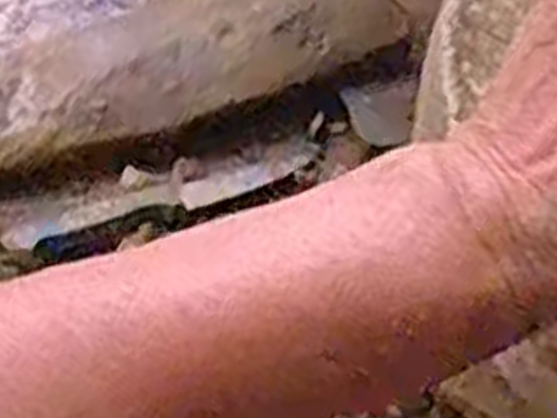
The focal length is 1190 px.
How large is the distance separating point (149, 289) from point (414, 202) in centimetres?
6.9

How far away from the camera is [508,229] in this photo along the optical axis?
0.297 meters

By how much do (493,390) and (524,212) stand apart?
1.063 ft

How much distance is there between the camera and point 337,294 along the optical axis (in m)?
0.289

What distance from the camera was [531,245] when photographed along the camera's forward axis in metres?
0.295

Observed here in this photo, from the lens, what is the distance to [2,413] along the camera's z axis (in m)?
0.270

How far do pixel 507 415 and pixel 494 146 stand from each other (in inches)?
12.78

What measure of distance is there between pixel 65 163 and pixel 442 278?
35.6 centimetres

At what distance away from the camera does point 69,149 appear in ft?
2.007

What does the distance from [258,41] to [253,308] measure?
1.320ft

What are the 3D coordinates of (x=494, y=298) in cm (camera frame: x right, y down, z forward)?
(5.1, 2.1, 29.5)

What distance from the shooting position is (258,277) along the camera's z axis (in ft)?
0.952

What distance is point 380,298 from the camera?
11.43 inches

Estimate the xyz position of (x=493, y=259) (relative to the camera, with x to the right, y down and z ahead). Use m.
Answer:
(0.051, 0.012, 0.295)

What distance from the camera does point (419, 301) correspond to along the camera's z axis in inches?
11.48

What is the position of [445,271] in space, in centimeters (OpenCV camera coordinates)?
(3.9, 1.5, 29.3)

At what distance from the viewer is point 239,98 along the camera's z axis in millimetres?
658
